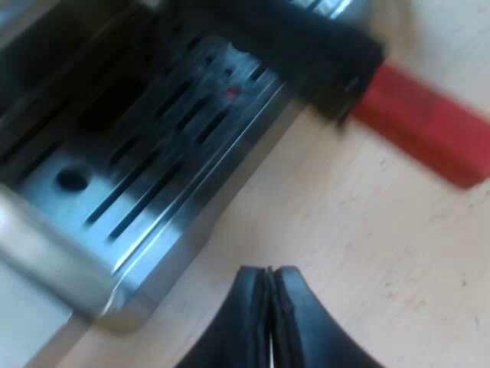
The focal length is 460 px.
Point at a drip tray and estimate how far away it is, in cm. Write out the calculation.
Location: (125, 149)
Opposite edges: (58, 70), (227, 202)
Apparent size = √((227 − 58)² + (202 − 70)²) = 214 px
Actual size ≈ 13.3 cm
Depth = focal length × actual size ÷ apparent size = 460 × 13.3 ÷ 214 = 28.6 cm
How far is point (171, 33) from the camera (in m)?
0.314
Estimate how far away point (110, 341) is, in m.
0.289
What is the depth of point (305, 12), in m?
0.156
